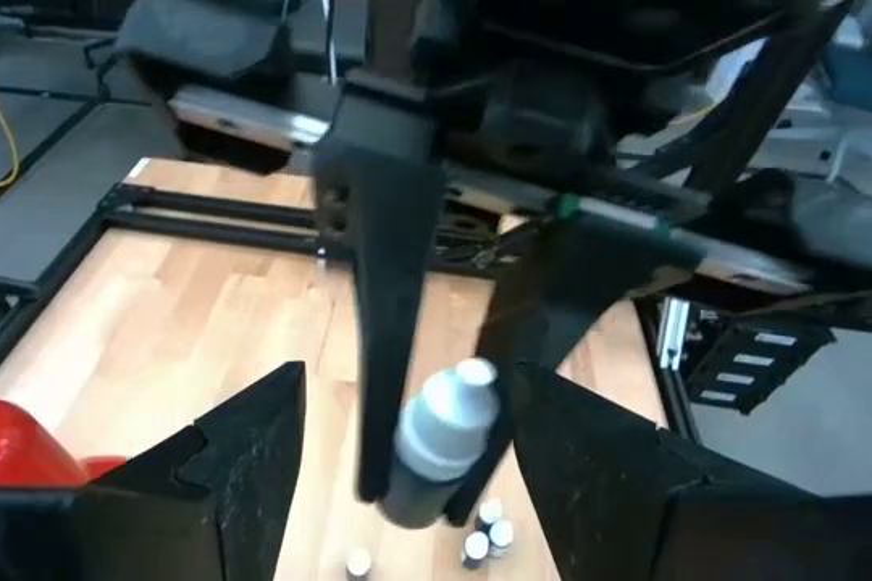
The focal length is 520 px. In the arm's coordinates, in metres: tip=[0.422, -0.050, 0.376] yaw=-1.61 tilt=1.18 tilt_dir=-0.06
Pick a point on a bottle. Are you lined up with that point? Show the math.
Bottle: at (449, 413)
Going straight down, the gripper lands at: (405, 417)
Gap right in the image ≈ 0.006 m
Gap up in the image ≈ -0.010 m
Image right, in the arm's axes = (cos(yaw), sin(yaw)) = (cos(-1.61), sin(-1.61)) = (-0.039, -0.999)
Image up, in the arm's axes = (-sin(yaw), cos(yaw)) = (0.999, -0.039)
Move = gap right · image right + gap up · image up = 0.006 · (-0.039, -0.999) + (-0.010) · (0.999, -0.039) = (-0.010, -0.006) m
Target = tip + move = (0.422, -0.050) + (-0.010, -0.006) = (0.412, -0.056) m
Length of the move = √((-0.010)² + (-0.006)²) = 0.012 m
Lined up (within 0.02 m)? 0.012 < 0.02, so yes
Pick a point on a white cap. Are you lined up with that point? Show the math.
White cap: at (475, 546)
Going straight down, the gripper lands at: (405, 417)
Gap right in the image ≈ 0.101 m
Gap up in the image ≈ 0.107 m (measured in the arm's xy plane; from this camera angle, the point appears below the landing spot)
Image right, in the arm's axes = (cos(yaw), sin(yaw)) = (cos(-1.61), sin(-1.61)) = (-0.039, -0.999)
Image up, in the arm's axes = (-sin(yaw), cos(yaw)) = (0.999, -0.039)
Move = gap right · image right + gap up · image up = 0.101 · (-0.039, -0.999) + 0.107 · (0.999, -0.039) = (0.103, -0.105) m
Target = tip + move = (0.422, -0.050) + (0.103, -0.105) = (0.525, -0.155) m
Length of the move = √(0.103² + (-0.105)²) = 0.147 m
Lined up (within 0.02 m)? 0.147 ≥ 0.02, so no
